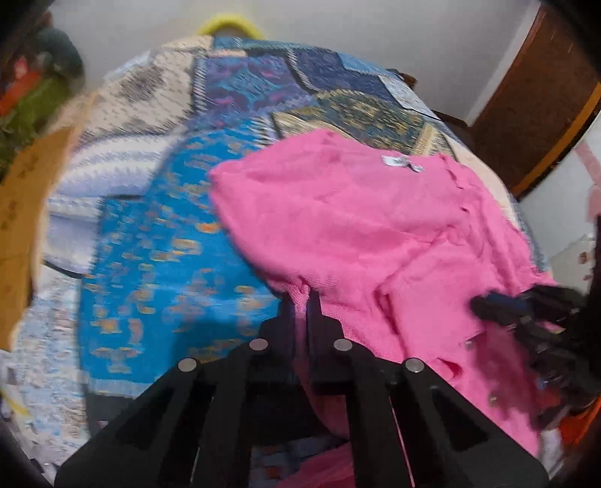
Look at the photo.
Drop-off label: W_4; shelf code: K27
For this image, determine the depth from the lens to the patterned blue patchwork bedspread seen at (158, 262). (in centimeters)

12.3

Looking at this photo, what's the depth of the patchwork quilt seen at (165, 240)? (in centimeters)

13.8

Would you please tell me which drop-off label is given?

The drop-off label given is W_4.

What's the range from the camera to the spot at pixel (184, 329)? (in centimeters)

10.8

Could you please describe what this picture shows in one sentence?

A black gripper is holding a pink piece of fabric over a bed covered with a patterned patchwork bedspread, with another black gripper or arm visible at the right.

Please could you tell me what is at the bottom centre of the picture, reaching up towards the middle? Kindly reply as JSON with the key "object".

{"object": "black gripper"}

